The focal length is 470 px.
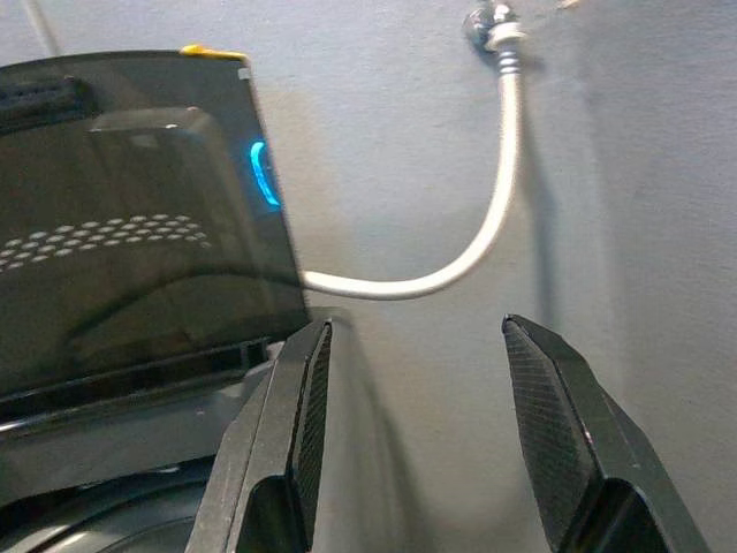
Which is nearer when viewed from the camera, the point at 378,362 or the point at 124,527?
the point at 124,527

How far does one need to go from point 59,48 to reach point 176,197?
0.914 feet

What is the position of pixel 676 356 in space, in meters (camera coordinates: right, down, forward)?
(0.325, 0.090, 0.490)

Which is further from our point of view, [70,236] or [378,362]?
[378,362]

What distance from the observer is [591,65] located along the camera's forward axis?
53.7cm

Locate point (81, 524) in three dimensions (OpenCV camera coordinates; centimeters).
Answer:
(-29.5, 26.0, 47.5)

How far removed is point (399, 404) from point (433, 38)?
18.11 inches

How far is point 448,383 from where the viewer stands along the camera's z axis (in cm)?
61.8

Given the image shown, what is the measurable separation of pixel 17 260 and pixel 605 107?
2.078 feet

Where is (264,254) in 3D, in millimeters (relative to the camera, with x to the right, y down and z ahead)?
(-94, -15, 420)

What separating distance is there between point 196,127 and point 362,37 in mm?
247

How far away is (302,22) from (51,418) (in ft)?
1.612

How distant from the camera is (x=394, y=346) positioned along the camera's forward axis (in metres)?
0.609

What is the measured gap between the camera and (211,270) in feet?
1.405

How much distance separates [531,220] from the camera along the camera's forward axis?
22.73 inches

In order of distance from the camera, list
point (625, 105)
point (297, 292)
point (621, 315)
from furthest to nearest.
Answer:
point (621, 315) → point (625, 105) → point (297, 292)

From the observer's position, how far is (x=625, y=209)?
1.755ft

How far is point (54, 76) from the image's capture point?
38.3 cm

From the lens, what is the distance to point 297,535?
0.248ft

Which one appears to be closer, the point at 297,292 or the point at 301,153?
the point at 297,292

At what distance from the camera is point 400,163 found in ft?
1.866

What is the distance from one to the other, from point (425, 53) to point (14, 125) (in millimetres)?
416

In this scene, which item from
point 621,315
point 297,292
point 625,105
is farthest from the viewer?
point 621,315
